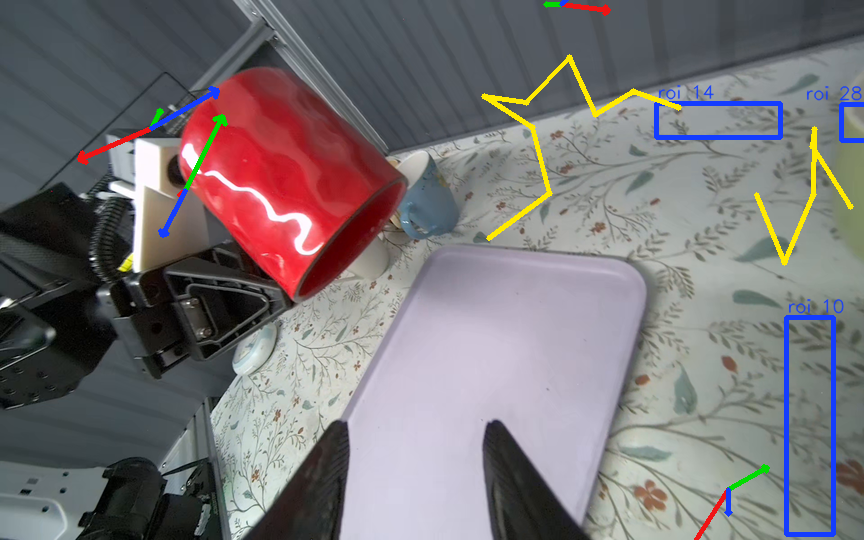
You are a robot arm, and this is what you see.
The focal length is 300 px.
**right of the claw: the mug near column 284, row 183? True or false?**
False

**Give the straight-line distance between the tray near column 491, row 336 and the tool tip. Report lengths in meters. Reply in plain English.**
0.241 meters, roughly.

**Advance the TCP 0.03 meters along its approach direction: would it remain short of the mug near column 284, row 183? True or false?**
True

